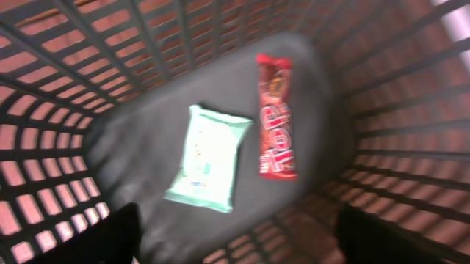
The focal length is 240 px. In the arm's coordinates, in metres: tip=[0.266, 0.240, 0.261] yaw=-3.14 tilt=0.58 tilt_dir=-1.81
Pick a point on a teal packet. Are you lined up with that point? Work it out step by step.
Teal packet: pixel (201, 187)
Going straight down, the gripper lands at: (207, 174)
Gap right in the picture: about -0.008 m
Gap up in the picture: about -0.018 m
Picture right, in the arm's axes = (cos(yaw), sin(yaw)) = (cos(-3.14), sin(-3.14)) = (-1.000, -0.002)
Picture up, in the arm's axes = (-sin(yaw), cos(yaw)) = (0.002, -1.000)
Move = gap right * picture right + gap up * picture up = -0.008 * (-1.000, -0.002) + (-0.018) * (0.002, -1.000) = (0.008, 0.018) m
Goal = tip + move = (0.266, 0.240) + (0.008, 0.018) = (0.274, 0.258) m
Length of the move = sqrt(0.008^2 + 0.018^2) = 0.01970 m
Lined up (within 0.02 m)? 0.01970 < 0.02, so yes
